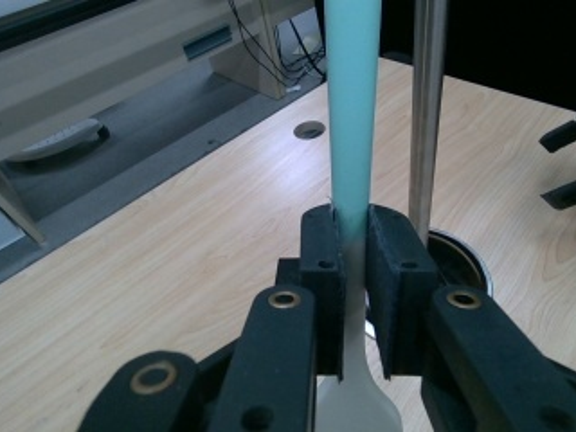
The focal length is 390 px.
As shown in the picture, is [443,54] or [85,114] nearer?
[443,54]

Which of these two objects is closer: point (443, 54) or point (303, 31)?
point (443, 54)

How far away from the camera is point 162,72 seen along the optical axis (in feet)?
4.790

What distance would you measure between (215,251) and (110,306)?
0.125 metres

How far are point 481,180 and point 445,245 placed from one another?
11.8cm

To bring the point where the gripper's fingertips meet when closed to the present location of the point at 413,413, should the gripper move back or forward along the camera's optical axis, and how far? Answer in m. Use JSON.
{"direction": "forward", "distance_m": 0.193}

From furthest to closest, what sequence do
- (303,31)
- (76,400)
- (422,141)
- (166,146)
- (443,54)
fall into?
(303,31) → (166,146) → (76,400) → (422,141) → (443,54)

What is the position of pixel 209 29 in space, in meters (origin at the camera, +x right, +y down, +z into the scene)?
(-0.295, -0.708, 1.499)

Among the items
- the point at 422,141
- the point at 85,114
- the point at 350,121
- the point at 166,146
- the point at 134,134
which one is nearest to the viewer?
the point at 350,121

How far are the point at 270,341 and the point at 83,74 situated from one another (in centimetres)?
147.4

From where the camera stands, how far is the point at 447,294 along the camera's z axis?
2.81 inches

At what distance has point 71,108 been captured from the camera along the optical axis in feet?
4.314

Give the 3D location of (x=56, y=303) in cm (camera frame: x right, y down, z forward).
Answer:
(-26.0, 9.8, 45.4)

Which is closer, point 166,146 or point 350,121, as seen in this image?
point 350,121

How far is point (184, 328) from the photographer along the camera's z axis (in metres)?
0.400

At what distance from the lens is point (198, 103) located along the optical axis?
76.37 inches

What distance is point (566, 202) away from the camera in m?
0.365

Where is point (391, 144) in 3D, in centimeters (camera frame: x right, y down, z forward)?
(14.7, -10.1, 54.6)

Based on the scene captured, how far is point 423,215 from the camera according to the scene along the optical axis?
310 millimetres

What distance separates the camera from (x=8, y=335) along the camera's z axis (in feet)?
1.425

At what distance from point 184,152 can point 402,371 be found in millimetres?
1677

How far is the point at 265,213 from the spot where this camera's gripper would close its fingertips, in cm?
38.5

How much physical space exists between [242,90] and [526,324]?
5.990 ft

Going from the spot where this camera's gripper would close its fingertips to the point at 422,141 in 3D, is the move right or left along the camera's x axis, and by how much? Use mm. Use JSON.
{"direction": "right", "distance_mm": 75}

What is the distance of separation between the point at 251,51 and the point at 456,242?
1559 millimetres

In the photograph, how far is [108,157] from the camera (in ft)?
5.702

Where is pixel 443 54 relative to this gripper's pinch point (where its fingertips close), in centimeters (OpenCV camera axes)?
(7.3, -10.1, 10.7)
